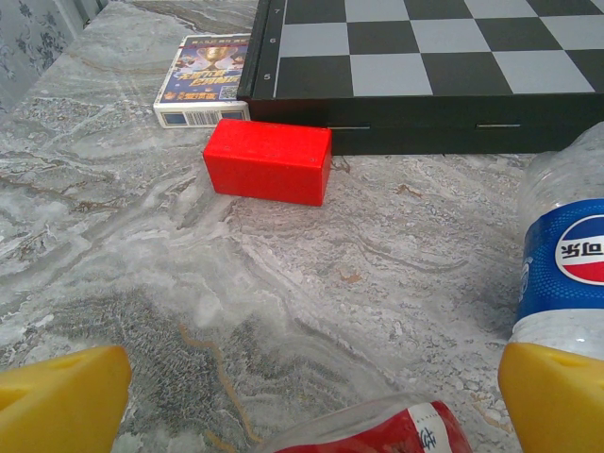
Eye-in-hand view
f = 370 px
Which direction, right or left, would a robot push the small red block at (279, 162) to get it to the blue-capped bottle? Answer: Right
Which direction in the image, down or up, should the small red block at (279, 162) be moved toward the blue label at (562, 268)? Answer: Down
Is the gripper located right or left of the blue label in the camera view? Answer: Left
Down or up in the image: which way moves the gripper toward the blue-capped bottle? Answer: Up
Does sliding the blue label across to the small red block at (279, 162) bring it closer to the camera or take it farther from the camera? Answer: Farther
